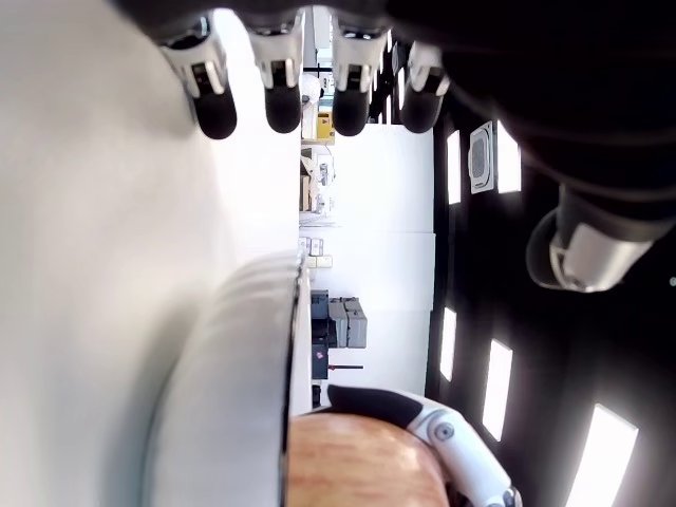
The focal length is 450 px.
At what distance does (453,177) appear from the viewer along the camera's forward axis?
3644 mm

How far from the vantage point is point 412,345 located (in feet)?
13.00

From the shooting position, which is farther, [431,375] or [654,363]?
[431,375]

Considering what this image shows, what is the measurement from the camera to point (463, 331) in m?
3.41

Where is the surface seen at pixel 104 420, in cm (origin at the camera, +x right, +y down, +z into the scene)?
(-4.2, 3.0, 6.6)

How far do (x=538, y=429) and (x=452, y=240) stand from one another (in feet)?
6.21

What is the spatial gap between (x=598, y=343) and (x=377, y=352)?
2336mm

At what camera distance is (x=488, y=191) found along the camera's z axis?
307.6 cm

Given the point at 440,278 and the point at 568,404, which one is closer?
the point at 568,404

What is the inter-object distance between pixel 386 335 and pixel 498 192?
1.68 meters

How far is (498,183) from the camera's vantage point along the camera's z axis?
2933 millimetres

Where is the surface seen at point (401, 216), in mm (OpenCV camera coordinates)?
(568, -340, 3782)

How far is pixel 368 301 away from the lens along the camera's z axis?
154.67 inches

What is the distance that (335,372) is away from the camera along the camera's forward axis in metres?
4.00

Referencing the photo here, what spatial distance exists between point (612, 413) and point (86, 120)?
2.21 m

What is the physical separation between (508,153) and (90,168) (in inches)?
121.11

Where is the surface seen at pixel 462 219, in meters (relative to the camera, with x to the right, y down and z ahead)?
(1.053, -0.304, 3.584)

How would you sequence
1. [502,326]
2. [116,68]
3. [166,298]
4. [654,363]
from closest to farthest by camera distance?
[116,68], [166,298], [654,363], [502,326]

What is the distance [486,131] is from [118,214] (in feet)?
11.02

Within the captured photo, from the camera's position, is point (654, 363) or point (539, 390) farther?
point (539, 390)

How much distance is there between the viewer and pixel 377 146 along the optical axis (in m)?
3.65

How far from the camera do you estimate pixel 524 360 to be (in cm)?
254.2

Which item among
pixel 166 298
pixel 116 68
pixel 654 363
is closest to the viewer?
pixel 116 68
